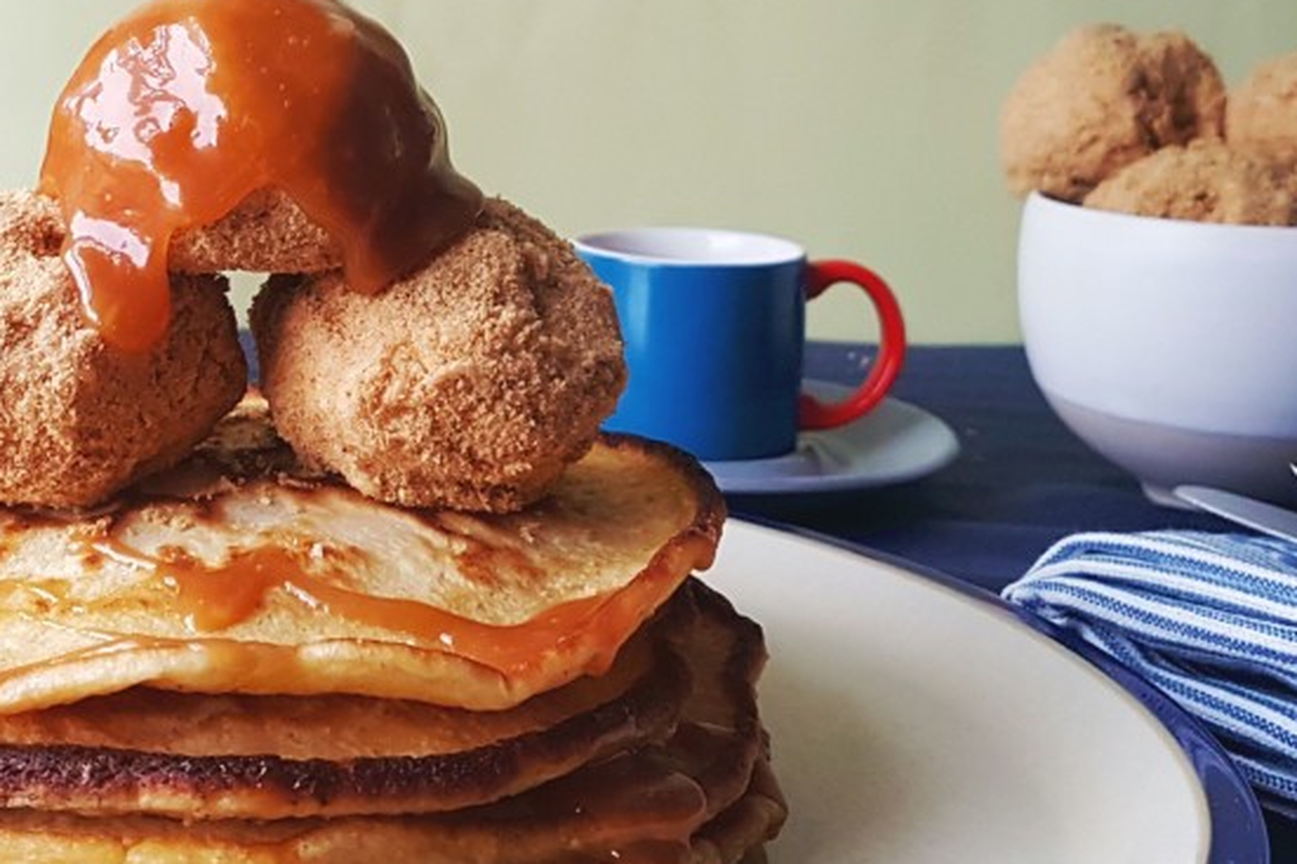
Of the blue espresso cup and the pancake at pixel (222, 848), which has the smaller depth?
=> pancake
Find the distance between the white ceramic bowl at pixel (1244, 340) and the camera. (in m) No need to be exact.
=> 0.67
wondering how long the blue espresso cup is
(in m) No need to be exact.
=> 0.07
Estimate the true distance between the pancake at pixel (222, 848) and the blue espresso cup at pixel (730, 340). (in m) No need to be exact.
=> 0.26
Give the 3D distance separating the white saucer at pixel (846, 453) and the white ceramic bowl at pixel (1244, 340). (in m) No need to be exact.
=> 0.09
